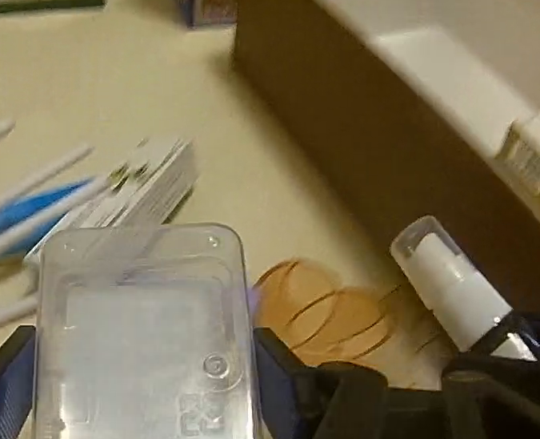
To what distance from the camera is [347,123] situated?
36.1 centimetres

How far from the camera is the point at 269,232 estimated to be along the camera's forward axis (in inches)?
14.80

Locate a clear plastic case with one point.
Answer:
(143, 358)

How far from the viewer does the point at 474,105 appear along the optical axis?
496 mm

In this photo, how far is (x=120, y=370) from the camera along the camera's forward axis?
0.430 feet

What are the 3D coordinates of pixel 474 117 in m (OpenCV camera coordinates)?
(0.176, -0.083, 0.482)

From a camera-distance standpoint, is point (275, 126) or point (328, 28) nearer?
point (328, 28)

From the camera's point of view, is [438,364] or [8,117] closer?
[438,364]

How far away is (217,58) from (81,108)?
129 mm

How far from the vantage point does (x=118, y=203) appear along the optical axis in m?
0.32

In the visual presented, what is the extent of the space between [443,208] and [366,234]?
8.5 cm

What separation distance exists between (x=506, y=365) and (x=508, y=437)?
0.240 feet

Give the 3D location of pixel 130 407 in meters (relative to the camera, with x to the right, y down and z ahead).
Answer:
(-0.030, 0.042, 0.126)

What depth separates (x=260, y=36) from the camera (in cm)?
42.7

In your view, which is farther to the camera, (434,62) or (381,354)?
(434,62)

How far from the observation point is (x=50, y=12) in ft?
1.72

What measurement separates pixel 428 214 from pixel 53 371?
0.23 m

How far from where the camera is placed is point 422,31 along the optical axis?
565mm
